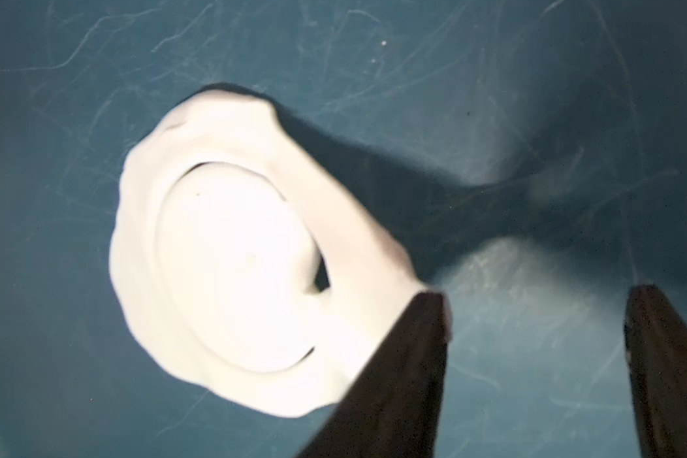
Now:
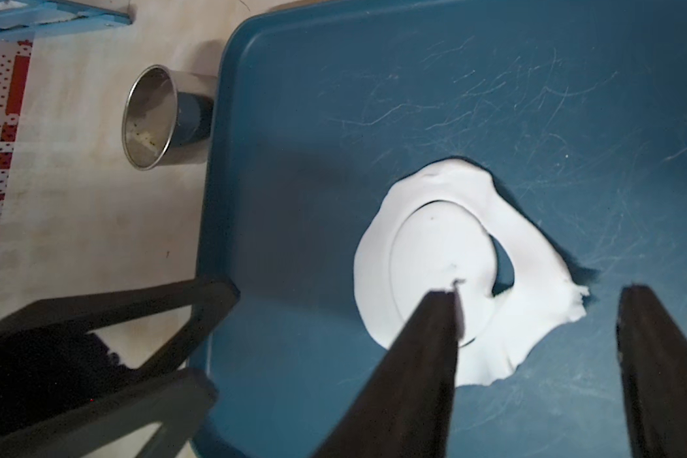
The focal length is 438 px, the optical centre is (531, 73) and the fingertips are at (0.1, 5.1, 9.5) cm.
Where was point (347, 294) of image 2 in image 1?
[119, 323]
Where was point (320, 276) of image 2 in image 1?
[77, 308]
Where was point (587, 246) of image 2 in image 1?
[447, 181]
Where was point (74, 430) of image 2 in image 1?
out of view
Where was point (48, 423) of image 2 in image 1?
out of view
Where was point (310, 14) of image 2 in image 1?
out of view
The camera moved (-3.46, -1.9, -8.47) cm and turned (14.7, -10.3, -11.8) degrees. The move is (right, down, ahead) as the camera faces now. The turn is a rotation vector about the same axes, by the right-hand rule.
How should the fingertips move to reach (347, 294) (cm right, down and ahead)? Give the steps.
Same point in image 1: (119, 323)
Lens distortion: small
Corrected for the turn = (119, 323) rotated by (-14.7, 10.3, 11.8) degrees = (147, 352)
Parallax in x = 147 - 347 = -200 px
Pixels from centre = 147 - 531 = -384 px
Depth = (focal length * move right - pixels from centre * move ahead) / parallax = (438 * (-3.46) - (-384) * (-8.47)) / (-200) = (-1515.48 - 3252.48) / (-200) = -4767.96 / (-200) = 23.8 cm
Right of the camera: about -10.1 cm
Down from the camera: about 11.3 cm
From the fingertips = (right, down, depth) - fingertips = (-10.1, 11.3, 23.8) - (0.1, 5.1, 9.5) = (-10.2, 6.2, 14.3) cm
If I closed now, would that point be between the fingertips? no
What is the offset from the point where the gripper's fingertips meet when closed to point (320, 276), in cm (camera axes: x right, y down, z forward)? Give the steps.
Same point in image 1: (77, 308)
Lens distortion: small
Corrected for the turn = (77, 308) rotated by (-14.7, 10.3, 11.8) degrees = (121, 323)
Parallax in x = 121 - 320 = -199 px
Pixels from centre = 121 - 531 = -410 px
Depth = (focal length * move right - pixels from centre * move ahead) / parallax = (438 * (-3.46) - (-410) * (-8.47)) / (-199) = (-1515.48 - 3472.7) / (-199) = -4988.18 / (-199) = 25.1 cm
Right of the camera: about -12.1 cm
Down from the camera: about 10.9 cm
From the fingertips = (right, down, depth) - fingertips = (-12.1, 10.9, 25.1) - (0.1, 5.1, 9.5) = (-12.2, 5.8, 15.6) cm
If I closed now, would that point be between the fingertips? no
